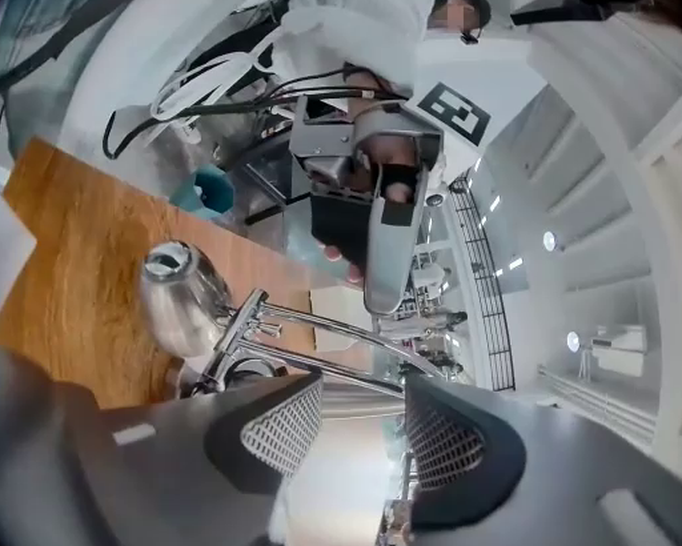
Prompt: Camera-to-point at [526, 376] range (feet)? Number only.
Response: 14.7

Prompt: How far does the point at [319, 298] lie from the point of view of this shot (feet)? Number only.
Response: 1.5

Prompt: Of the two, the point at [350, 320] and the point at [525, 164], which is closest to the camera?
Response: point at [350, 320]

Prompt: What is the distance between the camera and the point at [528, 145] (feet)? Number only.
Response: 14.7

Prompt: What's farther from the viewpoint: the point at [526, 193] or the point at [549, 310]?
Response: point at [526, 193]

